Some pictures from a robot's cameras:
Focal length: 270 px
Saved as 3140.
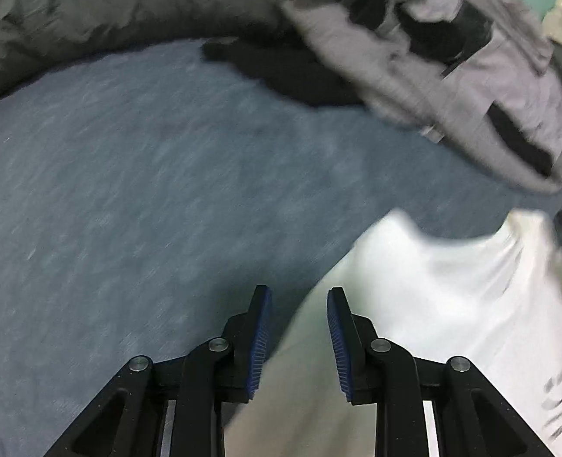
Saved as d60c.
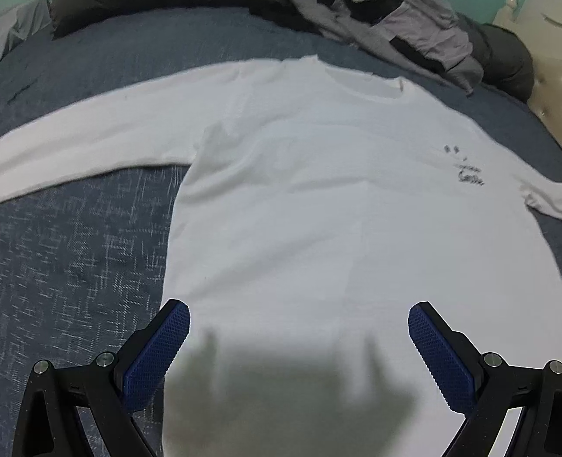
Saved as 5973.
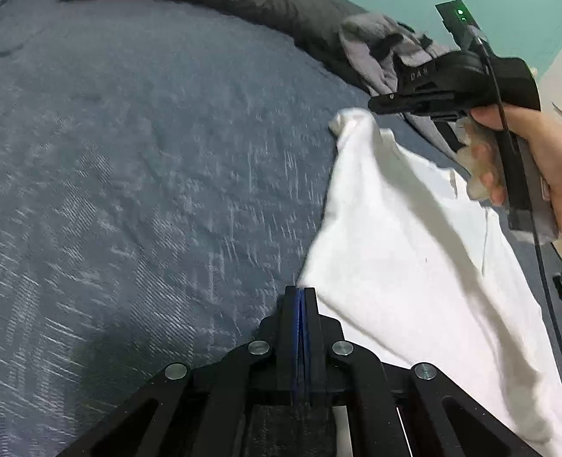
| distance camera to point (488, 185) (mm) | 160 |
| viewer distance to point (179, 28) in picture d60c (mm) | 417 |
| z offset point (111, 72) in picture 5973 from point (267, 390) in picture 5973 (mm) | 116 |
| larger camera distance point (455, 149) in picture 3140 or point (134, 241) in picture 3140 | point (455, 149) in picture 3140 |
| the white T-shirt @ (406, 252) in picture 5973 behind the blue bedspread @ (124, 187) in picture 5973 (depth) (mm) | 70 |
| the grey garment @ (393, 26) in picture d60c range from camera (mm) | 508 |
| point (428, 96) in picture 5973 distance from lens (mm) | 191 |
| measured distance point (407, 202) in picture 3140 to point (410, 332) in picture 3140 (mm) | 104 |
